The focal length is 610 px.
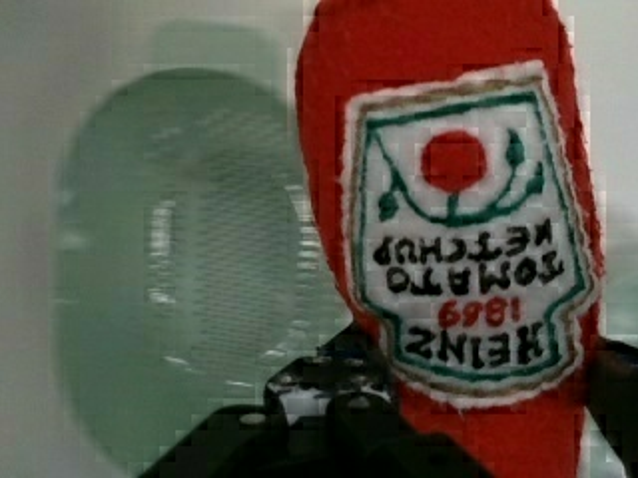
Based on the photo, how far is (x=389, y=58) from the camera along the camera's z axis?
0.139 m

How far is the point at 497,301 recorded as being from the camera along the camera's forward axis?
0.141 meters

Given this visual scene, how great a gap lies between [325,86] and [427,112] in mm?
24

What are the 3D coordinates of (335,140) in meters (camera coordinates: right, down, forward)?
(0.004, -0.023, 0.142)

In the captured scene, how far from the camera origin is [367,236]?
0.470ft

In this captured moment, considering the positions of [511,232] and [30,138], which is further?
[30,138]

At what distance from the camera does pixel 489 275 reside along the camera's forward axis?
0.459 ft

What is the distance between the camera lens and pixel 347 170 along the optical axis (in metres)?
0.143

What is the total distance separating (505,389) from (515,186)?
0.048 meters

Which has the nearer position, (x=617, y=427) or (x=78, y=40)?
(x=617, y=427)

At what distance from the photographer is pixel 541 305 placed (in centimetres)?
14.2

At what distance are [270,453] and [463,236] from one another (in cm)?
6.7

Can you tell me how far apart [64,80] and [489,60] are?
0.339 meters

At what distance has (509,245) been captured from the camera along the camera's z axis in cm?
13.9

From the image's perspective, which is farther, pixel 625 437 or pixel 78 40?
pixel 78 40

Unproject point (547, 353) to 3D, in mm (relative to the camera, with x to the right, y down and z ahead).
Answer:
(54, 27, 143)

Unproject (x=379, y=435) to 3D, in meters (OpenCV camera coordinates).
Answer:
(0.010, 0.031, 0.098)

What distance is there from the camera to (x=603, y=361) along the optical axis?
0.476 ft

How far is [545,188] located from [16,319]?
0.358m

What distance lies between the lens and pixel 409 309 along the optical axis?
142mm

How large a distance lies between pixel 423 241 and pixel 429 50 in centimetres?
4.3
